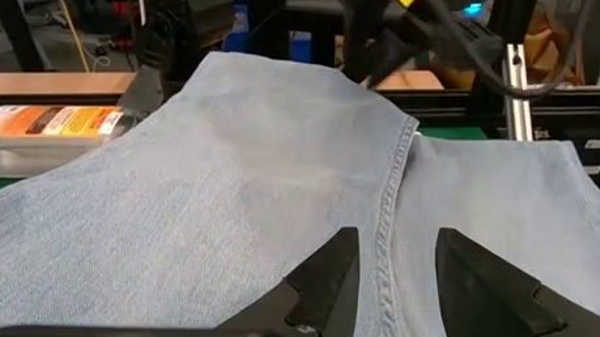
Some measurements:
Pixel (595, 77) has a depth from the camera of 101.5 centimetres.
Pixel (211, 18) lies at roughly 44.3 centimetres from the camera.
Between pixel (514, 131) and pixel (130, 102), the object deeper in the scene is pixel (130, 102).
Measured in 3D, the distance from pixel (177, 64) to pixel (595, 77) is 105.9 centimetres.
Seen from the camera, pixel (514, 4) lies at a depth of 42.8 centimetres.
